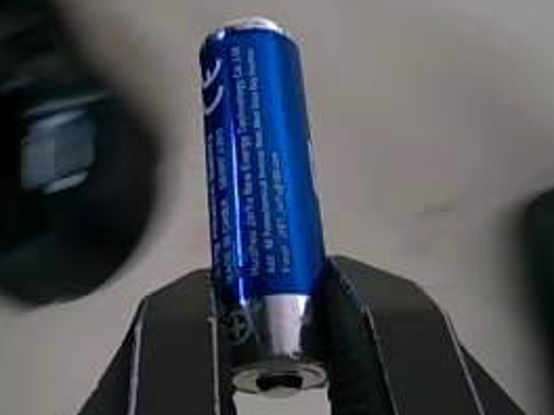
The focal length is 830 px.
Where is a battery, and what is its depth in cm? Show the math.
Position in the image: (252, 193)
Edges: (207, 210), (316, 204)
Size in pixels = √((316 − 207)² + (210 − 204)²) = 109 px
Real size ≈ 1.4 cm
Distance = focal length × real size ÷ size in pixels = 830 × 1.4 ÷ 109 = 10.7 cm
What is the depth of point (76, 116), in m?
0.19
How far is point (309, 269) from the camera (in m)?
0.10
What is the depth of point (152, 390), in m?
0.07
